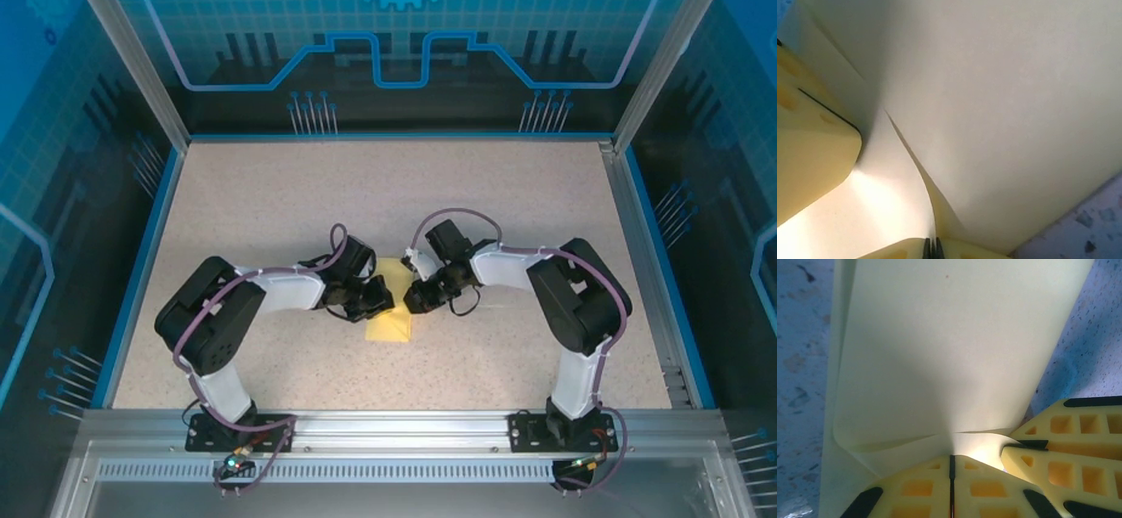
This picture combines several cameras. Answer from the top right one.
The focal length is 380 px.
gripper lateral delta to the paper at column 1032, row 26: 2.0 cm right
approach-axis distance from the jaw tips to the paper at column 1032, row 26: 1.0 cm
